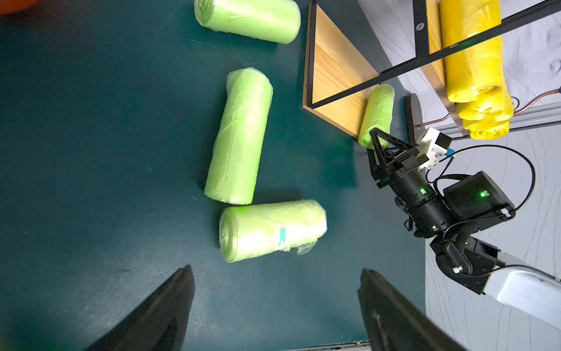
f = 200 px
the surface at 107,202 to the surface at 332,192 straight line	0.32 m
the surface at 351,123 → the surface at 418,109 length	0.46 m
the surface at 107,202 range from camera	0.16 m
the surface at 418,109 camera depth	0.69 m
